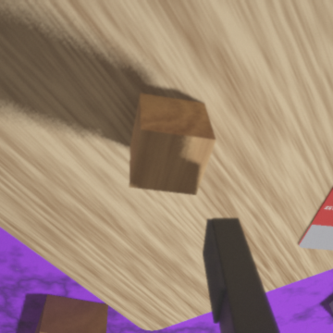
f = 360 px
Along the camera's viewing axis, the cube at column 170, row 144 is 105 mm out.
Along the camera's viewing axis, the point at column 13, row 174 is 136 mm out.
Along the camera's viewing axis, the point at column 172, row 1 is 102 mm out.
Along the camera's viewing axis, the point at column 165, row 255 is 173 mm out.
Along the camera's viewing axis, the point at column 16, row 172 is 135 mm out.
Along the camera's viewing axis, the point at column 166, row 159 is 108 mm out.
